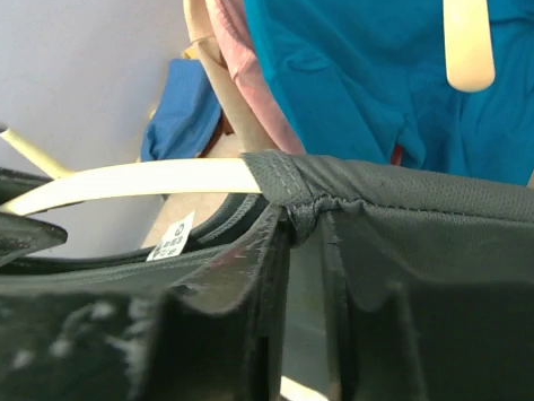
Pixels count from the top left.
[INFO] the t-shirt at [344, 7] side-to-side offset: Right by 3.3 cm
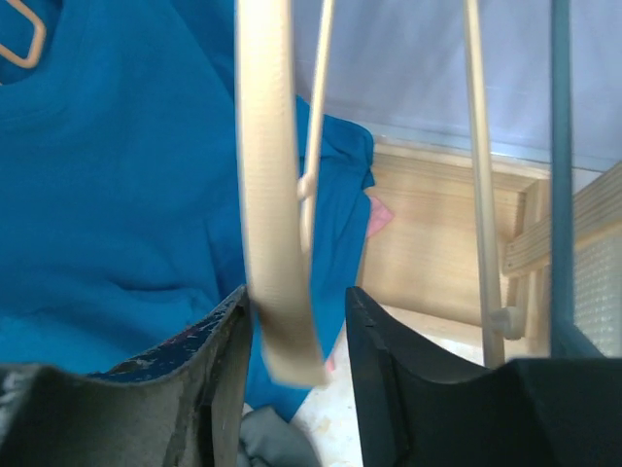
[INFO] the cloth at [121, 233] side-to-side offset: Left by 14.2 cm
